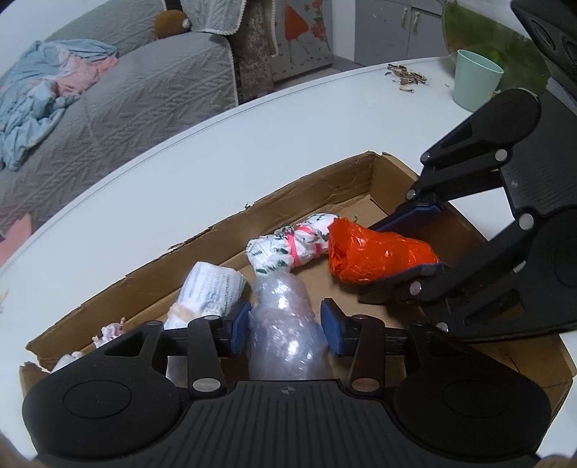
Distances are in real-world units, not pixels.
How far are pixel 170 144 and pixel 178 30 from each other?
81.6 cm

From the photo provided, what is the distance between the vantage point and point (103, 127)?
0.591m

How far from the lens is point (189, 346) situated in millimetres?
82

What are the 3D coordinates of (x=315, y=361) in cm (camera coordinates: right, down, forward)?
(1.3, 5.5, 11.4)

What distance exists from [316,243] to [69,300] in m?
0.229

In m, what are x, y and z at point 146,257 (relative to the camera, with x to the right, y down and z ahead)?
(-0.121, 0.015, 0.209)

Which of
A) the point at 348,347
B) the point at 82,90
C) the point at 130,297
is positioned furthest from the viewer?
the point at 82,90

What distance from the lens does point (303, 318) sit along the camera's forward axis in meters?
0.132

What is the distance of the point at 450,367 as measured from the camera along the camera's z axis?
0.059 meters

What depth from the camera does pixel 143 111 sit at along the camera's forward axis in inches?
25.31

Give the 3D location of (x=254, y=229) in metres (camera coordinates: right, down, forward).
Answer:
(-0.022, -0.007, 0.177)

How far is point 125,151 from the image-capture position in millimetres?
682

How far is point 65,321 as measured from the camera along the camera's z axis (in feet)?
0.412

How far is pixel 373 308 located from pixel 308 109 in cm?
26.4

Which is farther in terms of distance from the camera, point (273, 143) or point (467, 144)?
point (273, 143)

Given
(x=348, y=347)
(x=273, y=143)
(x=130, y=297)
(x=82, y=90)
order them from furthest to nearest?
(x=82, y=90)
(x=273, y=143)
(x=130, y=297)
(x=348, y=347)

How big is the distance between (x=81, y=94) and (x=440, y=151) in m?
0.962

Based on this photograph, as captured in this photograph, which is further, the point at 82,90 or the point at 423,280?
the point at 82,90

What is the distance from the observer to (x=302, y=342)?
0.123 meters

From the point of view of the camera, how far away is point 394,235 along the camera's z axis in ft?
0.493

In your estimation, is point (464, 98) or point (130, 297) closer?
point (130, 297)

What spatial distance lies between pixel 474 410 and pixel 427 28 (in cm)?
132.3

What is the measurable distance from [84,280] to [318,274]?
0.211 meters
